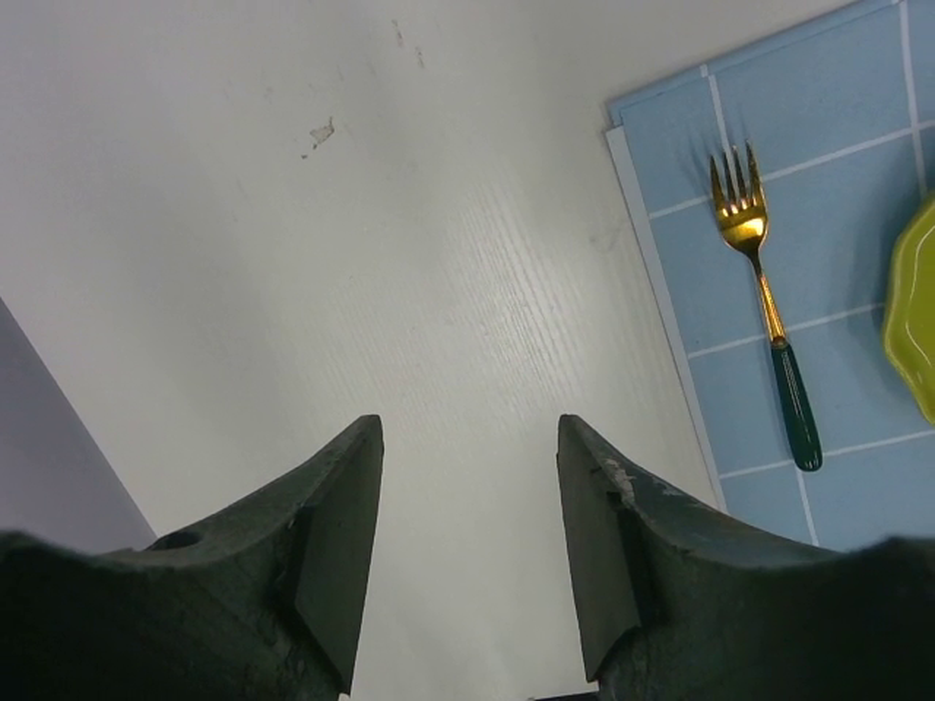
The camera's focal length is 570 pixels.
Q1. The gripper needs to line up with the fork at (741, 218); what side-to-side move does that take?
A1. Right: 13.9cm.

Q2. How far away along the pointing direction is the fork from the gripper fingertips?
A2. 15.4cm.

